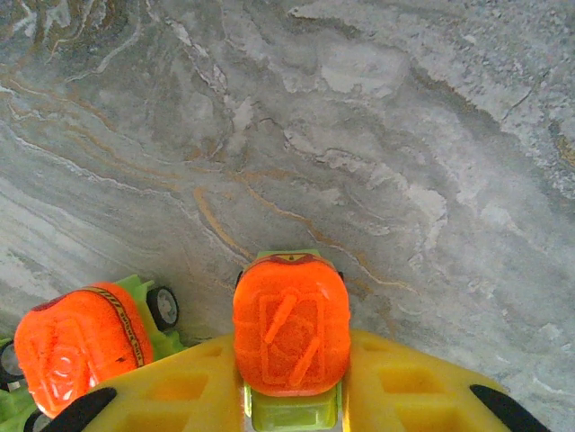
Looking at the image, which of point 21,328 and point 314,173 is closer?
point 21,328

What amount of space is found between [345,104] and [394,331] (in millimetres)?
69

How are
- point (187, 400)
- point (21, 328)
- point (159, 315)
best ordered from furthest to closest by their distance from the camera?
1. point (159, 315)
2. point (21, 328)
3. point (187, 400)

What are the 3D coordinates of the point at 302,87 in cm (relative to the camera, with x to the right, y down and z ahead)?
(0.4, -3.8, 10.4)

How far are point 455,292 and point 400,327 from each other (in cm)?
1.9

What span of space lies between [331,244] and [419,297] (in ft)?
0.099

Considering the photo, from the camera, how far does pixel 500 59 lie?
0.319ft

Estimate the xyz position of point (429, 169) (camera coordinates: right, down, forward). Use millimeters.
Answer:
(41, -13, 101)

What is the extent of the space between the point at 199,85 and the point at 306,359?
0.084 metres

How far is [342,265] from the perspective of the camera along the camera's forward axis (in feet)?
0.347

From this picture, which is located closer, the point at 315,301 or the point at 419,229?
the point at 315,301

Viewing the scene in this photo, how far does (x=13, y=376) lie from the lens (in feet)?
0.363

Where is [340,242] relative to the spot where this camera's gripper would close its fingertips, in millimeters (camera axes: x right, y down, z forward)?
(15, -28, 12)

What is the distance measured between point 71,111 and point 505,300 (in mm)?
146

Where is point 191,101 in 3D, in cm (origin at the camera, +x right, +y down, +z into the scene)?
(-3.0, -3.6, 10.8)

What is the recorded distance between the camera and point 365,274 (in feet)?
0.344

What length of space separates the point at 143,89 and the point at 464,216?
0.105 m

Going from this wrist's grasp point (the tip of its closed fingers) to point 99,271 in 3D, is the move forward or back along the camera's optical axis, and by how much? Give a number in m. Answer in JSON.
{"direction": "forward", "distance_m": 0.022}

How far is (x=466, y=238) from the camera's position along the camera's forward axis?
0.331 feet

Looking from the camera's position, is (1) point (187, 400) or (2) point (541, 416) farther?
(2) point (541, 416)

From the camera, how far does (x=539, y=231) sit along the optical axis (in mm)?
98

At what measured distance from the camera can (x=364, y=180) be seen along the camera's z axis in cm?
10.3

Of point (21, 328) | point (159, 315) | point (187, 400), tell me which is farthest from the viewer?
point (159, 315)

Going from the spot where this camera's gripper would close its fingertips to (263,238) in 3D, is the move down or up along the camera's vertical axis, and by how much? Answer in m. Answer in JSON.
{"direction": "up", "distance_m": 0.029}

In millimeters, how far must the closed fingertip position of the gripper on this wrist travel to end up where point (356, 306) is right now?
24

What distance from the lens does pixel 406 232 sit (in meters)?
0.103

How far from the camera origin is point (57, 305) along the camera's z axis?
80mm
